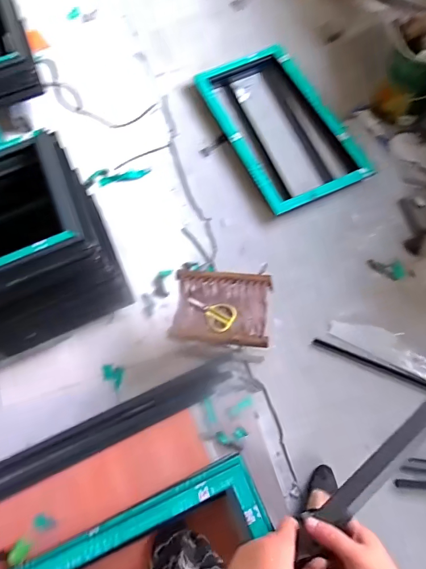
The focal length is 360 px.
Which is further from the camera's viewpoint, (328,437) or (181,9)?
(181,9)

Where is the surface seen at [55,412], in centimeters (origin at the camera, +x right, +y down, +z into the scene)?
(-60.6, 49.3, 139.2)

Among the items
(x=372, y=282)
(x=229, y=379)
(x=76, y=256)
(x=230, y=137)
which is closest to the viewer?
(x=76, y=256)

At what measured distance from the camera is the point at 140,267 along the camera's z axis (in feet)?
5.073

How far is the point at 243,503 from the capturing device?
1.032 metres

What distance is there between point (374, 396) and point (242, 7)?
220.4 cm

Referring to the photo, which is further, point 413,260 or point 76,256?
point 413,260

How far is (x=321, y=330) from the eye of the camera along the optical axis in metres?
1.421

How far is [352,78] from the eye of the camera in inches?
80.29

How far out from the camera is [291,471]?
1232 millimetres

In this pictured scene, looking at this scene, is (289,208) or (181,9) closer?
(289,208)

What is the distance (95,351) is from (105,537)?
63.9 cm

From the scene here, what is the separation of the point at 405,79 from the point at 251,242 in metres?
0.946

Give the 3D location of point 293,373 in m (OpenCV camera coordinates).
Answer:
(0.316, 0.347, 1.413)

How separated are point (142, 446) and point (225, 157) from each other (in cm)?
126.2

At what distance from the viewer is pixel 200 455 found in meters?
1.249

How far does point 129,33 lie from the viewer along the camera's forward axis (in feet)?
6.502

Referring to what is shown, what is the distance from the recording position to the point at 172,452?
1.278m

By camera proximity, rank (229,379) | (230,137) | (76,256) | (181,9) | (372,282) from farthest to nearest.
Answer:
(181,9), (230,137), (372,282), (229,379), (76,256)

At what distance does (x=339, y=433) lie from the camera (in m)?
1.350

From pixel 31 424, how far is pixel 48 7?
2.315m

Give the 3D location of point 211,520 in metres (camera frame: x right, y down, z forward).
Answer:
(-0.007, 0.793, 1.219)

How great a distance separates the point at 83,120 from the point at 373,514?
6.844 feet
